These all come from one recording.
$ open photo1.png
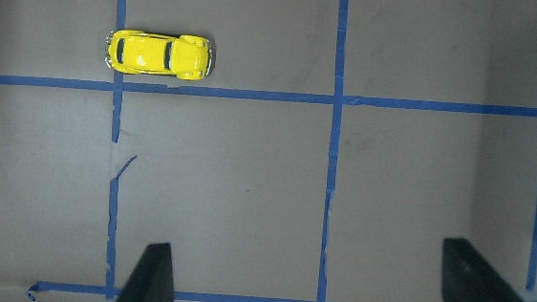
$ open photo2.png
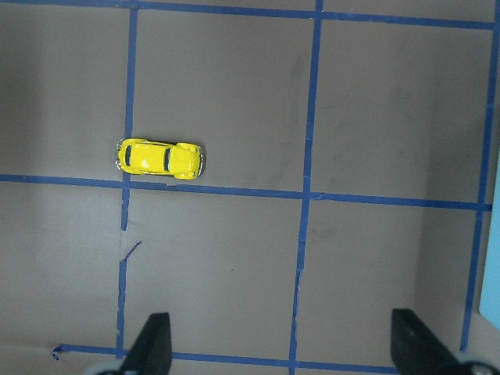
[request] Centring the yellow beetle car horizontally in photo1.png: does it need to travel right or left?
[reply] Right.
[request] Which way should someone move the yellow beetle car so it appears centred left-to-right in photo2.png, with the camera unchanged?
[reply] Right.
